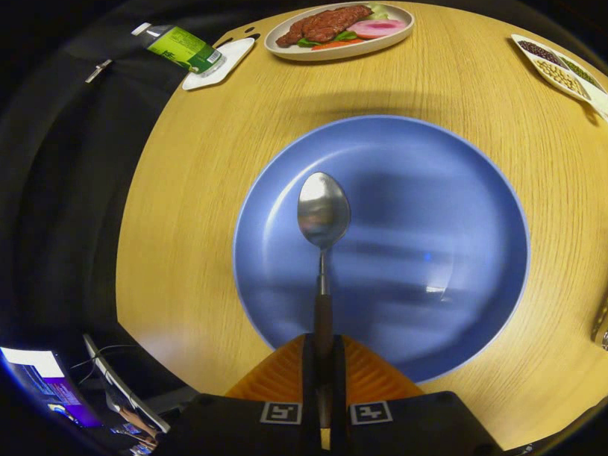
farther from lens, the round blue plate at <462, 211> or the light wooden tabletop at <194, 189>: light wooden tabletop
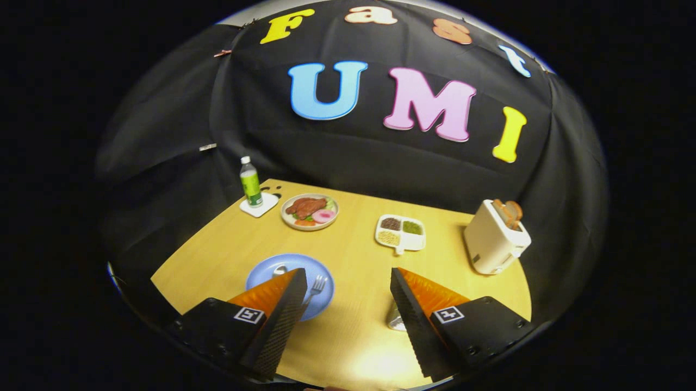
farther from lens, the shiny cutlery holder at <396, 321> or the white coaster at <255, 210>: white coaster
